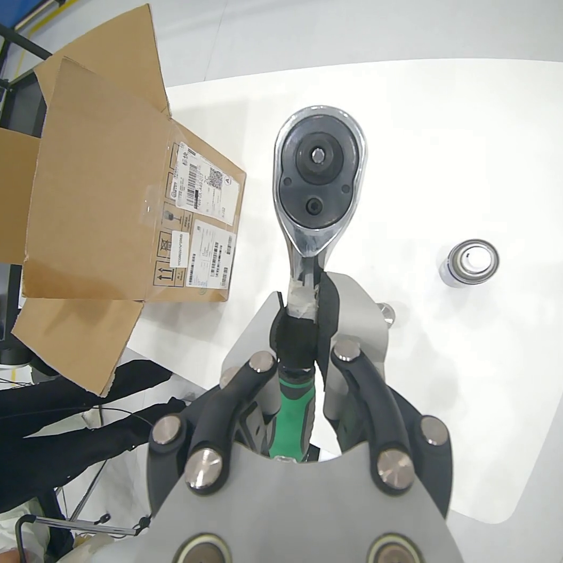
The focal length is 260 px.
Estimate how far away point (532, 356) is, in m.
0.297
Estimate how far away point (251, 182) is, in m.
0.458
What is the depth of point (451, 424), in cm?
33.0
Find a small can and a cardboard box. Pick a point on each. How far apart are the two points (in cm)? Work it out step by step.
Small can: pixel (472, 263), depth: about 23.6 cm
Cardboard box: pixel (135, 208), depth: about 29.7 cm
Gap across the image: about 36.4 cm
Depth gap = 29.7 - 23.6 = 6.1 cm
Total distance = sqrt(gap across the image^2 + depth gap^2) = sqrt(36.4^2 + 6.1^2) = 36.9 cm
